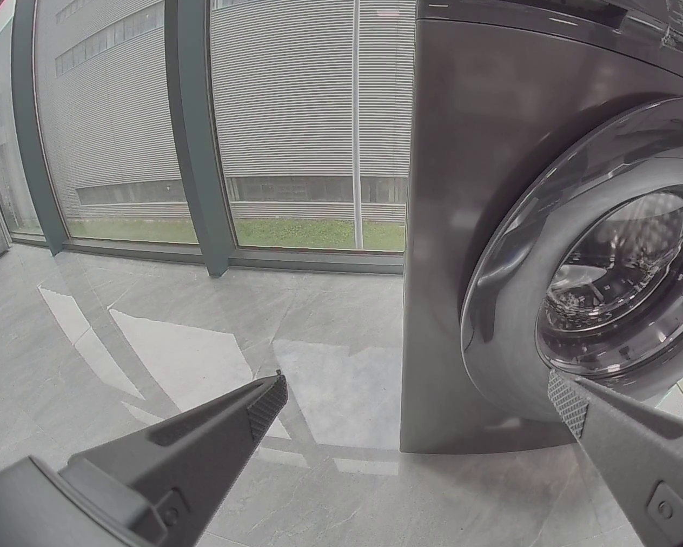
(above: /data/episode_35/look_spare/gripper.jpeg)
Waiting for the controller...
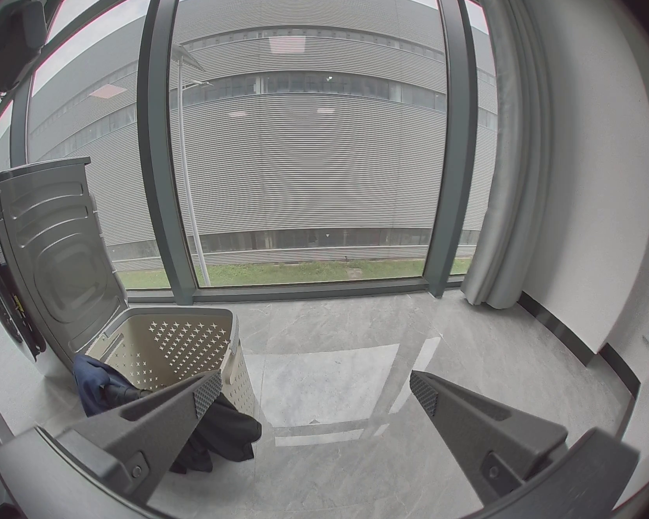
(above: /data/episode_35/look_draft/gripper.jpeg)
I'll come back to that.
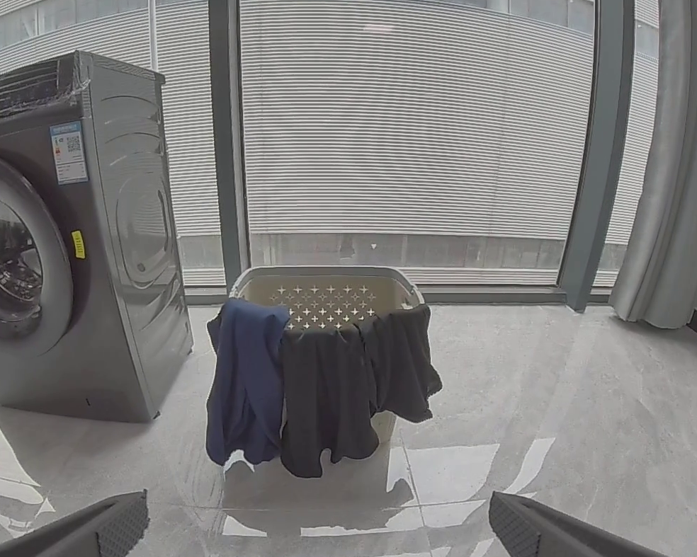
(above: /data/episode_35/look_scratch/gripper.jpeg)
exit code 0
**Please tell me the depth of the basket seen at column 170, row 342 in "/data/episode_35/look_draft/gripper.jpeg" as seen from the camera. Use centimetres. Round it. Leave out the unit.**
49

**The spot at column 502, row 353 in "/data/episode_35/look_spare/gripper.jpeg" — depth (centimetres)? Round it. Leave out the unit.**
28

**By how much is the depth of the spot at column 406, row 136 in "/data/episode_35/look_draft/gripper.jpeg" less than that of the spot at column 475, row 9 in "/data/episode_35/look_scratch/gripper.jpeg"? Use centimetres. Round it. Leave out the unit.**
28

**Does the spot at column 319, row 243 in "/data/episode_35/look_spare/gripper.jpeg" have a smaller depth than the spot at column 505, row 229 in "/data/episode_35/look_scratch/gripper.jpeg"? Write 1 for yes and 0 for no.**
1

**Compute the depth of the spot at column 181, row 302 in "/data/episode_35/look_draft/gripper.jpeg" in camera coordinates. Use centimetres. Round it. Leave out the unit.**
93

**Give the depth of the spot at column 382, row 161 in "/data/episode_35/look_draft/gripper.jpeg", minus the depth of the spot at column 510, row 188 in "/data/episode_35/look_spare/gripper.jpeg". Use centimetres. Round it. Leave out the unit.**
76

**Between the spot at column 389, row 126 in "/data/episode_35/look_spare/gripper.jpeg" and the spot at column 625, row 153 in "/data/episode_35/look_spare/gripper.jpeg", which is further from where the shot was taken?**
spot at column 389, row 126 in "/data/episode_35/look_spare/gripper.jpeg"

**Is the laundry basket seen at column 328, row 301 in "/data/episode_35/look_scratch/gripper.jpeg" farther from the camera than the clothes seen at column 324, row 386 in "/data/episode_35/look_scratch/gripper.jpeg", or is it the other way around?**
laundry basket

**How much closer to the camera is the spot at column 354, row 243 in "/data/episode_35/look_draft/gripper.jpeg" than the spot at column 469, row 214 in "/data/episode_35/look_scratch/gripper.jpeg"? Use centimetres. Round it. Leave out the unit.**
39

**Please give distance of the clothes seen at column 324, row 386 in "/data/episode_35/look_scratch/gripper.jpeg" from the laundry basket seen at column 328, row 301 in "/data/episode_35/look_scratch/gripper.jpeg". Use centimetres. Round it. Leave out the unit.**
29

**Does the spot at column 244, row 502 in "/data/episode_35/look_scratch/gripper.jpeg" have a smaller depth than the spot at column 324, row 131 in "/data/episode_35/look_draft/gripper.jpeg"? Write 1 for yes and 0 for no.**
1

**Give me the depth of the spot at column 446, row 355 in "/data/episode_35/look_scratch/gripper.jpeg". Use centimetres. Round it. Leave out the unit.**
118

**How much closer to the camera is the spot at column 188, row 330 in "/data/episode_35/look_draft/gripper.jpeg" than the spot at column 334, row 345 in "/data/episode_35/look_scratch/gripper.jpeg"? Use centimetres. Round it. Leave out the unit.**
17

